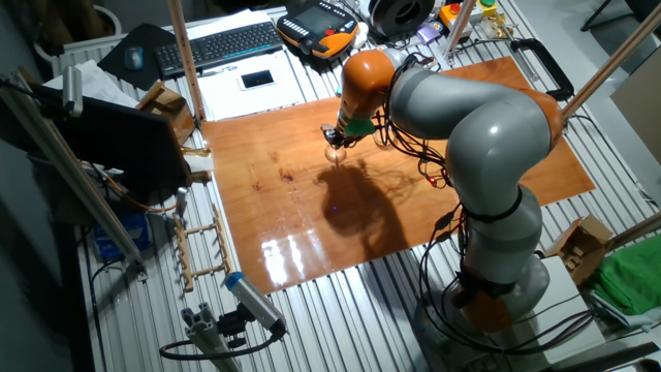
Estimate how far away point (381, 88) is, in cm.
103.9
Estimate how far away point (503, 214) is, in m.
0.814
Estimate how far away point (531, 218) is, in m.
0.842
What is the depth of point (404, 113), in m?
0.917
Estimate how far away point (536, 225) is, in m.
0.857
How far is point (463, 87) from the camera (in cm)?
86.9
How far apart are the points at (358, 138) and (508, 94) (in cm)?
63.1
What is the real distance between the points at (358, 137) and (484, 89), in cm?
57.6
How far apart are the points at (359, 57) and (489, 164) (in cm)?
42.4
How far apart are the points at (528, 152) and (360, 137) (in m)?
0.682
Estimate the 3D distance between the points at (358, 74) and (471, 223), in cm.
39.7
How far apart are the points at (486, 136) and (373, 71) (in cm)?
36.0
